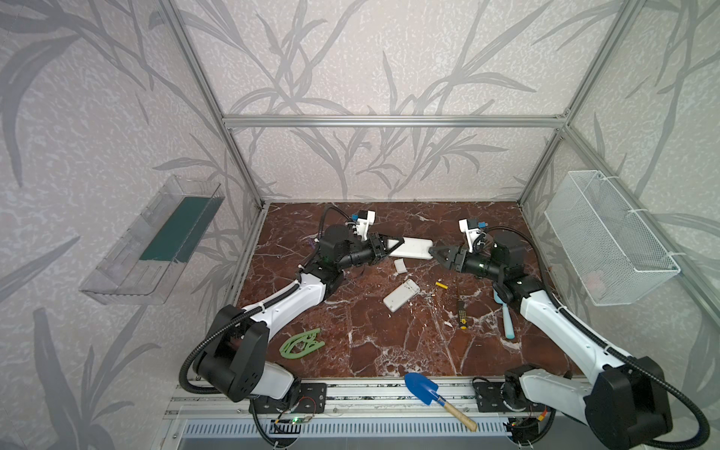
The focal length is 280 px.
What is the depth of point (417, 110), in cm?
97.2
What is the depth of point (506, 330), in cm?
86.0
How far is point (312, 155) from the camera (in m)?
1.11
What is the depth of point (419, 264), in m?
1.04
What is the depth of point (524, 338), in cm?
87.1
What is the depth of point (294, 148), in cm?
108.2
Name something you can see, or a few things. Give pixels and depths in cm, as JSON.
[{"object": "black yellow screwdriver", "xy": [462, 305], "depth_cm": 93.7}, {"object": "white battery cover", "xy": [400, 265], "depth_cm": 103.7}]
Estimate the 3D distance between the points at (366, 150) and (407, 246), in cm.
50.0
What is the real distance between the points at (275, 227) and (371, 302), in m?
0.53
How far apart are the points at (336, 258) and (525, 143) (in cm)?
88.7
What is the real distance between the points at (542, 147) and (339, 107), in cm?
79.3
